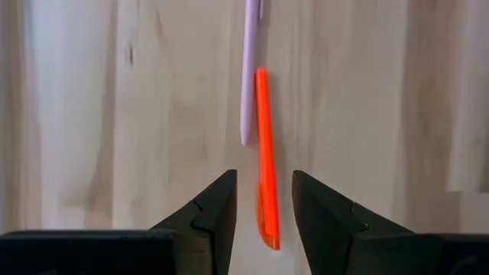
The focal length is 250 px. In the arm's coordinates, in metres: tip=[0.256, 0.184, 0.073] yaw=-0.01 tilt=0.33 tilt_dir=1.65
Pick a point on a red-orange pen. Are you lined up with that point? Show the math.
Red-orange pen: pixel (267, 203)
Where the gripper would land: (263, 164)
Error right in the image ≈ 0.003 m
Error up in the image ≈ -0.028 m
Image right, in the arm's axes = (cos(yaw), sin(yaw)) = (cos(-0.01), sin(-0.01)) = (1.000, -0.010)
Image up, in the arm's axes = (-sin(yaw), cos(yaw)) = (0.010, 1.000)
Move = error right × image right + error up × image up = 0.003 × (1.000, -0.010) + (-0.028) × (0.010, 1.000) = (0.003, -0.028) m
New position = tip + move = (0.256, 0.184) + (0.003, -0.028) = (0.259, 0.156) m
Length of the move = √(0.003² + (-0.028)²) = 0.028 m
Lined up (within 0.02 m)? 0.028 ≥ 0.02, so no
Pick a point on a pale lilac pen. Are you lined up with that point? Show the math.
Pale lilac pen: pixel (254, 14)
Where the gripper would land: (263, 164)
Error right in the image ≈ -0.006 m
Error up in the image ≈ 0.108 m
Image right, in the arm's axes = (cos(yaw), sin(yaw)) = (cos(-0.01), sin(-0.01)) = (1.000, -0.010)
Image up, in the arm's axes = (-sin(yaw), cos(yaw)) = (0.010, 1.000)
Move = error right × image right + error up × image up = -0.006 × (1.000, -0.010) + 0.108 × (0.010, 1.000) = (-0.005, 0.108) m
New position = tip + move = (0.256, 0.184) + (-0.005, 0.108) = (0.251, 0.292) m
Length of the move = √((-0.005)² + 0.108²) = 0.108 m
Lined up (within 0.02 m)? 0.108 ≥ 0.02, so no
